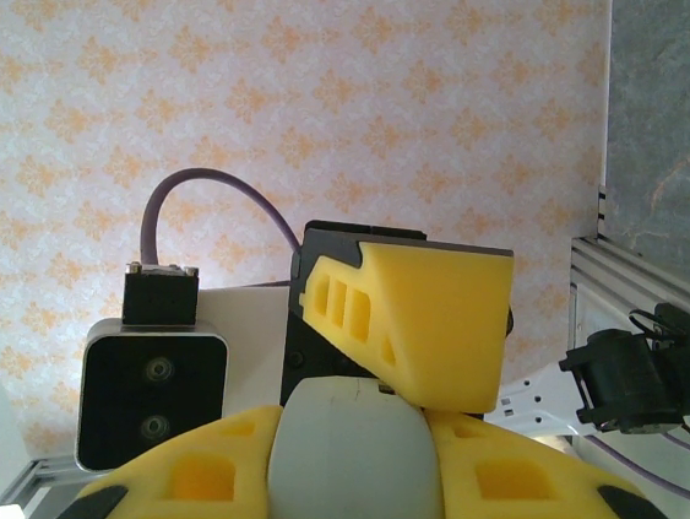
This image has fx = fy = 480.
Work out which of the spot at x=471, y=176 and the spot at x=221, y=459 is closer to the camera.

It looks like the spot at x=221, y=459 is nearer.

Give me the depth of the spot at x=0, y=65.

The camera is 0.638 m from the spot at x=0, y=65.

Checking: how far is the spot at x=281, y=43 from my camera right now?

0.635 m, roughly.

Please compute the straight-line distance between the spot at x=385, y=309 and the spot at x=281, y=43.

About 0.627 m, straight-line.

